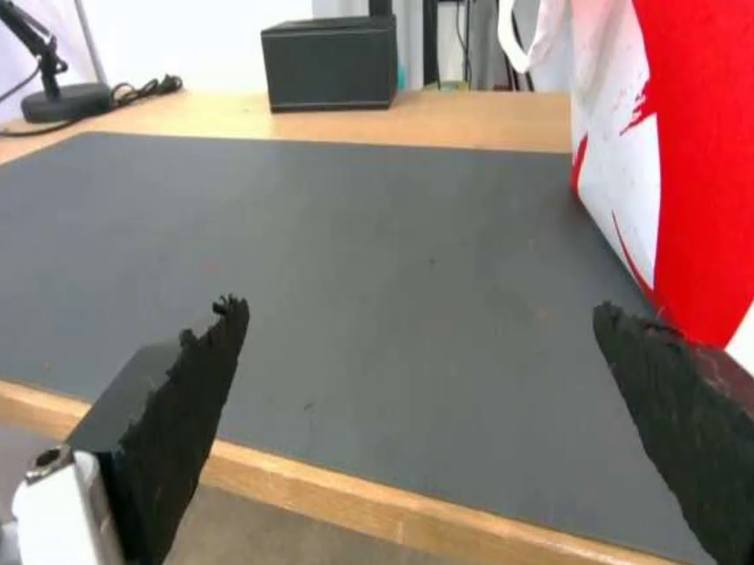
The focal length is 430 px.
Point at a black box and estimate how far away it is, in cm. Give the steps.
Pixel: (325, 64)
Opposite edges: (265, 68), (397, 61)
Apparent size = √((397 − 265)² + (68 − 61)²) = 132 px
True size ≈ 21.1 cm
Depth = focal length × true size / apparent size = 430 × 21.1 / 132 = 68.7 cm
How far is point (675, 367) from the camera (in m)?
0.098
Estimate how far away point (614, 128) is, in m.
0.289
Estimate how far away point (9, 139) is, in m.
0.701
